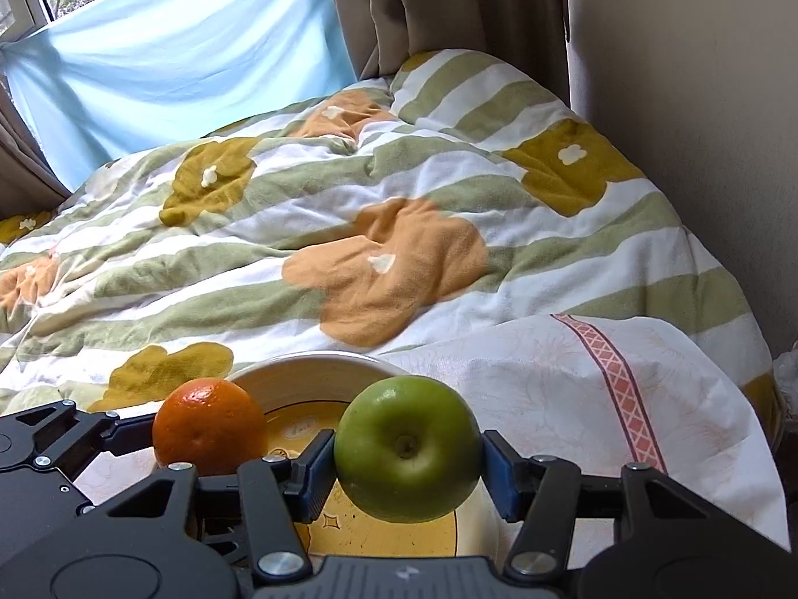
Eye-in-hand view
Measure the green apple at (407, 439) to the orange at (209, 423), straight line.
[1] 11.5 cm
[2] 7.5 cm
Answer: 1
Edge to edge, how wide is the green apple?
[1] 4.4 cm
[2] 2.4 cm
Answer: 1
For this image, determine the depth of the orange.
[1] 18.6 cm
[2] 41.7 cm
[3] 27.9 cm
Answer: 1
